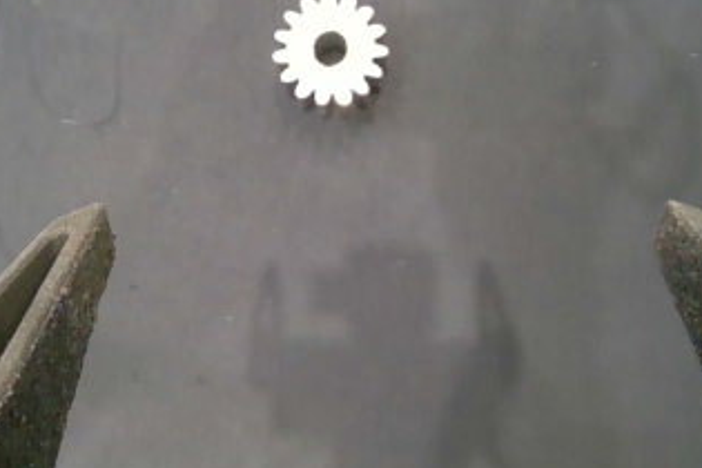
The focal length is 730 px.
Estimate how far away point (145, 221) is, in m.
0.359
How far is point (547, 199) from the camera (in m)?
0.345
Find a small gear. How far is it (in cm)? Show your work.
Position in the image: (330, 54)
Endpoints: (285, 45), (384, 56)
Apparent size = sqrt((384 - 285)^2 + (56 - 45)^2) = 100 px
Real size ≈ 4.4 cm
Depth = focal length * real size / apparent size = 730 * 4.4 / 100 = 32.1 cm
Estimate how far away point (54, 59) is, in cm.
35.9
